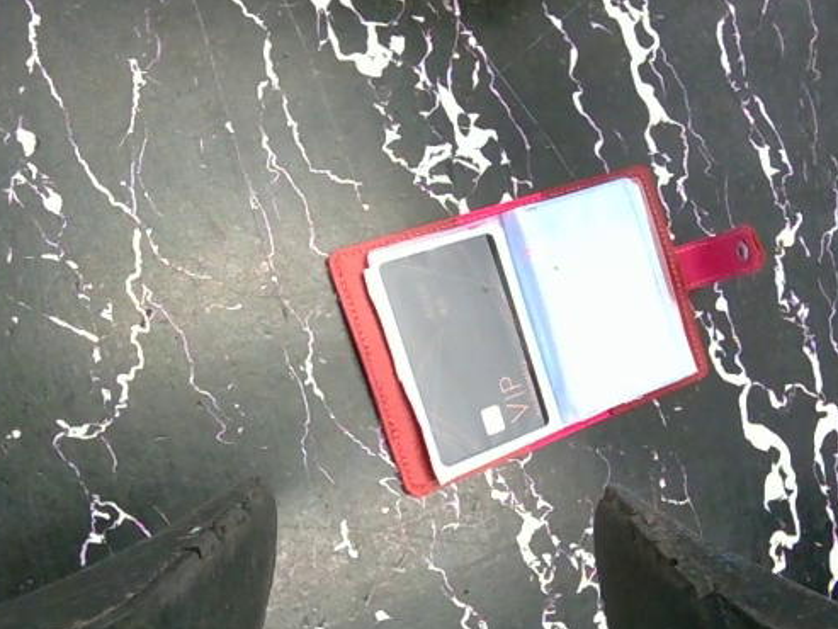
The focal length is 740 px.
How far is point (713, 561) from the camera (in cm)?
10.1
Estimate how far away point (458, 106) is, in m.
0.310
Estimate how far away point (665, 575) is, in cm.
10.1
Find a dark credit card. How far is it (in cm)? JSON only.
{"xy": [449, 294], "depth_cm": 30.0}
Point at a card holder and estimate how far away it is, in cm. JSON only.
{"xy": [514, 306], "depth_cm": 31.0}
